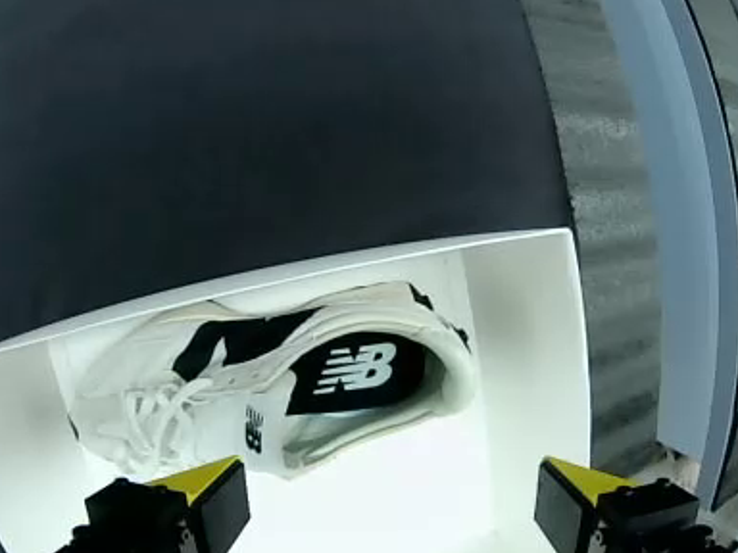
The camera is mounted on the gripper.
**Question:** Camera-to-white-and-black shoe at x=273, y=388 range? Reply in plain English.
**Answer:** That's 19.0 cm.

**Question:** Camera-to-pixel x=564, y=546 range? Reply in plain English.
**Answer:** That's 7.7 cm.

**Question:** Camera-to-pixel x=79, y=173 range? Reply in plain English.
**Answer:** That's 26.8 cm.

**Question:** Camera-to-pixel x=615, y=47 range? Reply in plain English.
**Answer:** That's 35.3 cm.

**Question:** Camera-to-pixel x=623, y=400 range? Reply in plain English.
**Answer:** That's 36.8 cm.

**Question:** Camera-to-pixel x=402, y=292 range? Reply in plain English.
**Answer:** That's 30.0 cm.

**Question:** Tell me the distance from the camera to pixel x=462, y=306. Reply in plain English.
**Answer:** Estimated at 32.6 cm.

